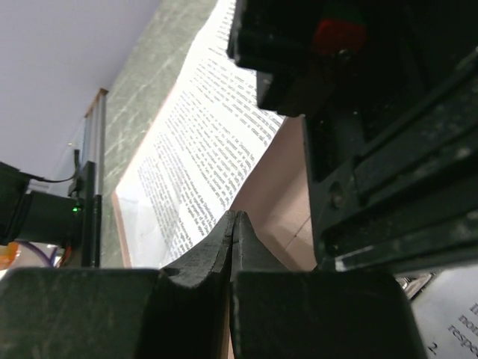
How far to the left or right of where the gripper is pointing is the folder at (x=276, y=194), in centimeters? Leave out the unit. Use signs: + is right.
+2.2
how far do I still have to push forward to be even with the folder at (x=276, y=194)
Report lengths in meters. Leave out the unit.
0.010
